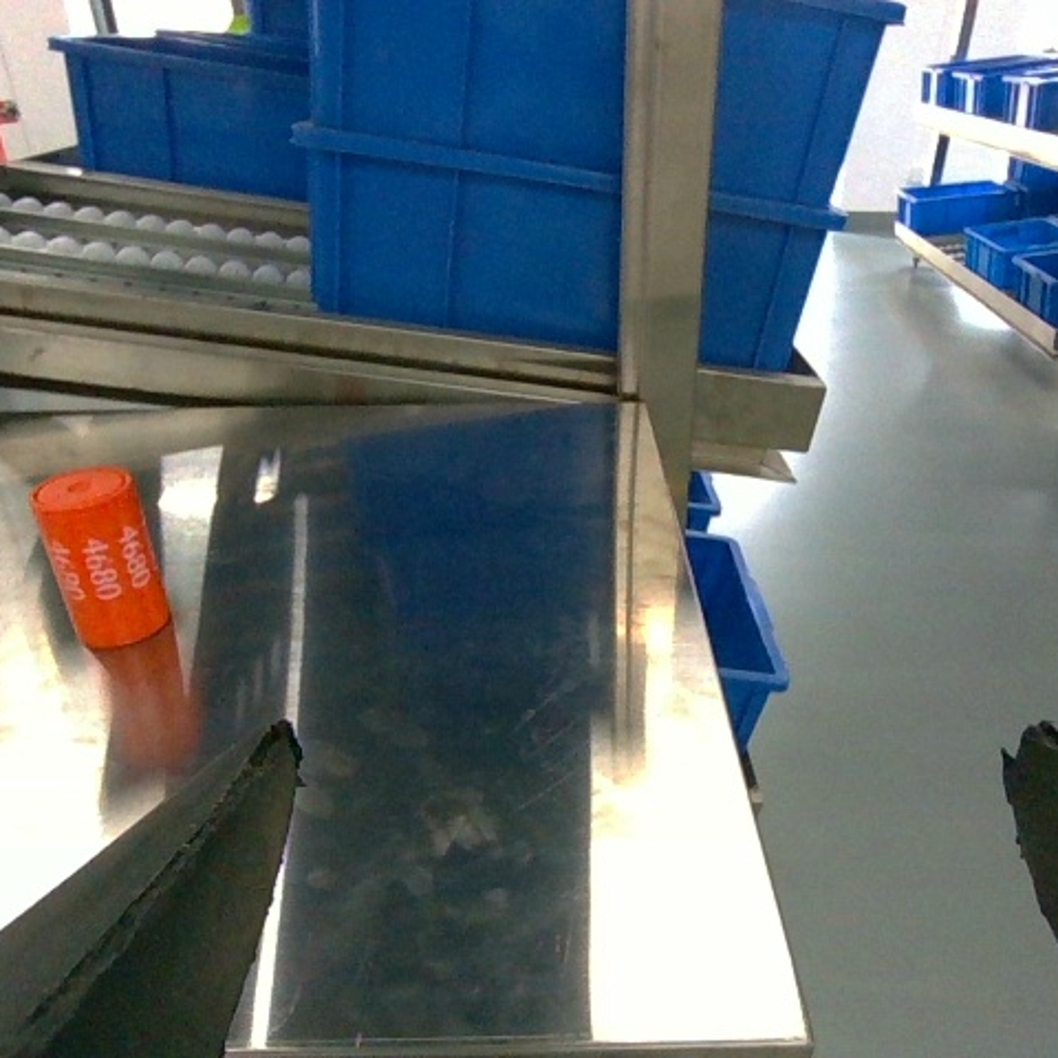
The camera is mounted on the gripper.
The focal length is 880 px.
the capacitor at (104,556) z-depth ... 44cm
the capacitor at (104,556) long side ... 9cm
